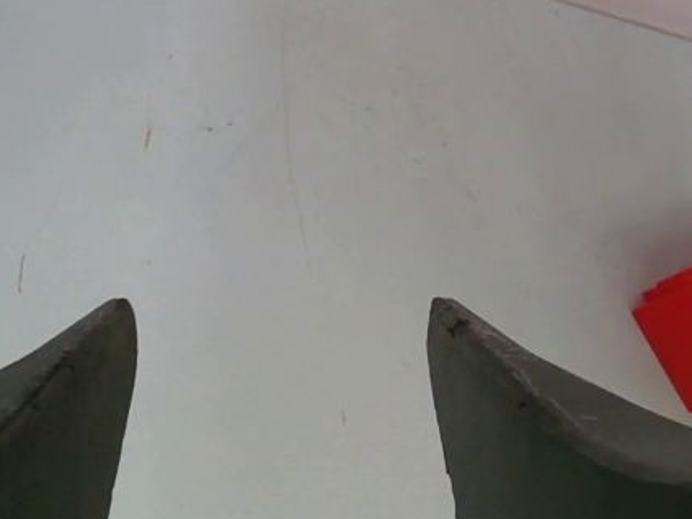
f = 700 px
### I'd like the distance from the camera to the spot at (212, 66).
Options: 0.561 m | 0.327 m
0.561 m

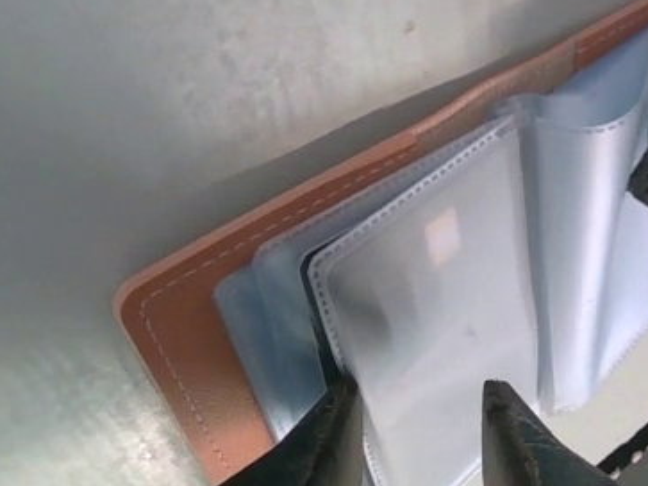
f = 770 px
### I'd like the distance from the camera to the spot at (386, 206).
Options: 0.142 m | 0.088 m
0.142 m

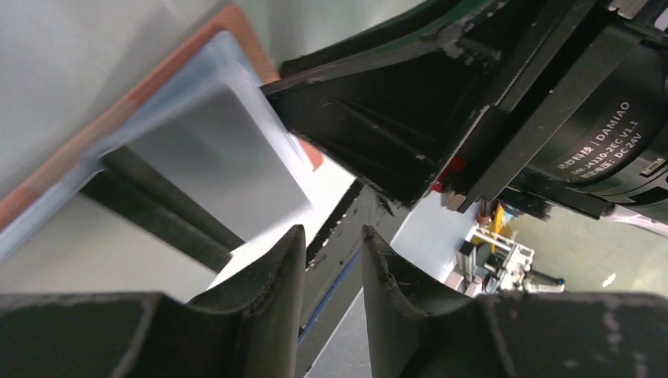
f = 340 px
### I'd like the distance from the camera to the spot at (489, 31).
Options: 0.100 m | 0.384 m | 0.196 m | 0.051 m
0.100 m

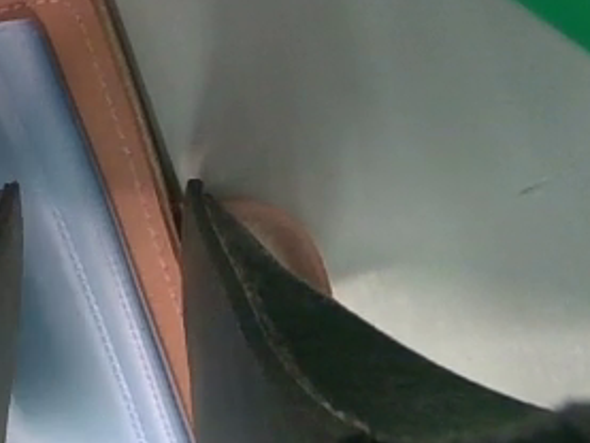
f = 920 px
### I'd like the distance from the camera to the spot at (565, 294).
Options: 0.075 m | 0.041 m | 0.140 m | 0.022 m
0.140 m

